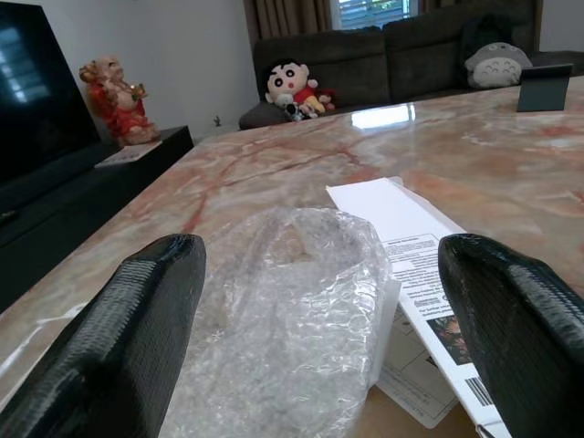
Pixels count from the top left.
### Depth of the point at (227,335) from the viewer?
19.6 centimeters

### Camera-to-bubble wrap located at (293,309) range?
17.5 centimeters

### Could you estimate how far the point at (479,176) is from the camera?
41.7 centimeters

